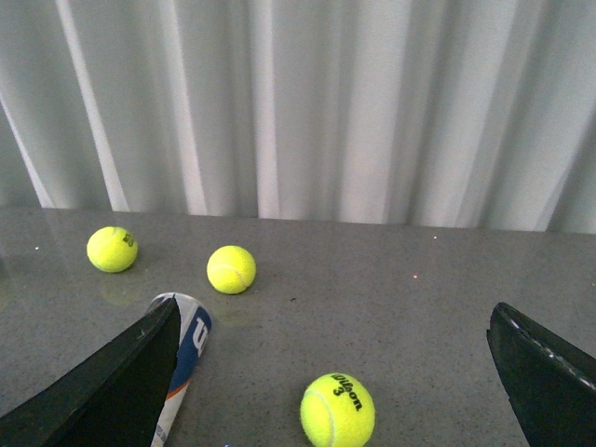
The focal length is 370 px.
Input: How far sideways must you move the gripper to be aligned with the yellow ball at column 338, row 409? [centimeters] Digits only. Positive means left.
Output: -2.6
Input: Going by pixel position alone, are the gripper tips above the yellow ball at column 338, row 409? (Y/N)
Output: Y.
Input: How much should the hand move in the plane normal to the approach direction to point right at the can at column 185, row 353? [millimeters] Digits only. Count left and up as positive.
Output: (+126, -235)
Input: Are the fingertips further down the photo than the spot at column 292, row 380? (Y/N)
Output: N.
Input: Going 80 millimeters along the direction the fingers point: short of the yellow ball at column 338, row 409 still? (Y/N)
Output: Y.
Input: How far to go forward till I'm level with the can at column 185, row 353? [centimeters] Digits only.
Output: 19.1
